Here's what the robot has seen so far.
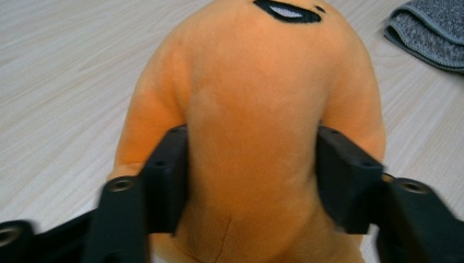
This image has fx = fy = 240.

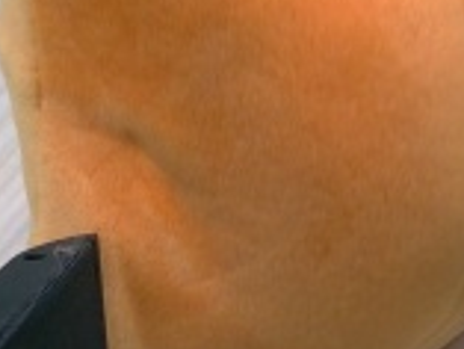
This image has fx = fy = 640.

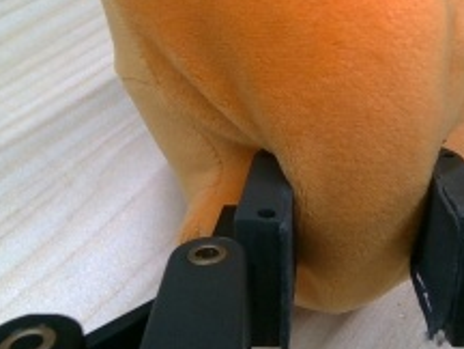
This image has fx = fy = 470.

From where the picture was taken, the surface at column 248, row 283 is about 6.8cm away.
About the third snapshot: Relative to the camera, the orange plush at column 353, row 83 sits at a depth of 7.2cm.
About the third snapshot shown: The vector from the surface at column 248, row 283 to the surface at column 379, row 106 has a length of 3.4cm.
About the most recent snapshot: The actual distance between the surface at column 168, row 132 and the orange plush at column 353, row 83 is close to 5.3cm.
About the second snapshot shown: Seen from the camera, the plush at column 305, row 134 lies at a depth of 9.4cm.
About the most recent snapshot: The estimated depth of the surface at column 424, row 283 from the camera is 8.7cm.
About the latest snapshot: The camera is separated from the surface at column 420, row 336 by 13.2cm.
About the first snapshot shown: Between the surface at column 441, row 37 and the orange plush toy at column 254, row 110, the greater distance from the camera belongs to the surface at column 441, row 37.
